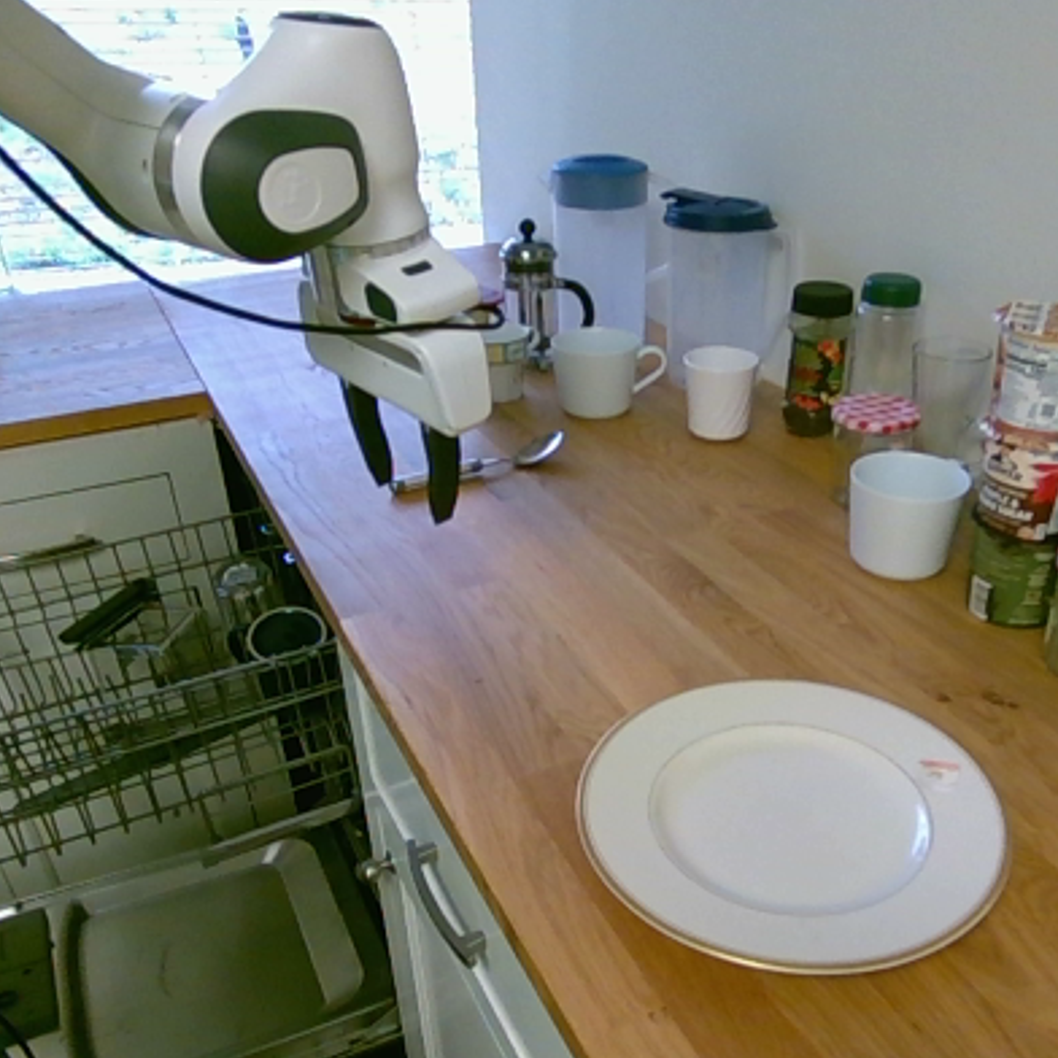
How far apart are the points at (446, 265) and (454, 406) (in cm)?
9.4
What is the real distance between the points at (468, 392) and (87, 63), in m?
0.289
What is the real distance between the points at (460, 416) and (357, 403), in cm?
15.6
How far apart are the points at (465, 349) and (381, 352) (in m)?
0.082
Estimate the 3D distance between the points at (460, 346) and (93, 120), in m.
0.251
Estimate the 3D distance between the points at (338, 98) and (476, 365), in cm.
17.9
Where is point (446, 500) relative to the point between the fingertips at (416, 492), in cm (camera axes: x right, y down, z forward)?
3.1, 1.2, -4.1
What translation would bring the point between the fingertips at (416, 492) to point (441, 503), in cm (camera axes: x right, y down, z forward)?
2.8, 1.4, -4.3
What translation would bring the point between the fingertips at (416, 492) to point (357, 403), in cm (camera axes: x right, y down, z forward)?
-4.4, -6.9, -1.9
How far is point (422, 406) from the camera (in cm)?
74.3
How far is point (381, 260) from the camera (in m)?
0.694
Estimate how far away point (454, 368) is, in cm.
70.6
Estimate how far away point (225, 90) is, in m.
0.599
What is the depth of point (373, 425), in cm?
84.4
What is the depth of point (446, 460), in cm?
78.8
